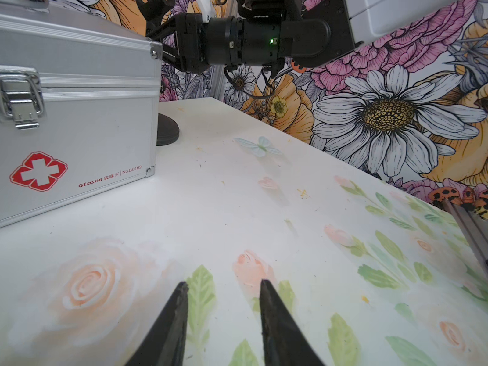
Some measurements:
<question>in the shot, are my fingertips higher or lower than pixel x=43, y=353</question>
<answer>In the shot, the fingertips appear higher than pixel x=43, y=353.</answer>
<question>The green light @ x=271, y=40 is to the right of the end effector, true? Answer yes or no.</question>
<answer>Yes.</answer>
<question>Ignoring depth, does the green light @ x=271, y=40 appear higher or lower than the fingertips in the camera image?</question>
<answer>In the camera image, the green light @ x=271, y=40 appears higher than the fingertips.</answer>
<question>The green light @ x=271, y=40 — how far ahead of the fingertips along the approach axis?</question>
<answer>About 0.245 m along the axis.</answer>
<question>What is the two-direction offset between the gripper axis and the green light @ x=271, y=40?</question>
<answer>The gripper should go 0.058 m to the right and 0.115 m up.</answer>
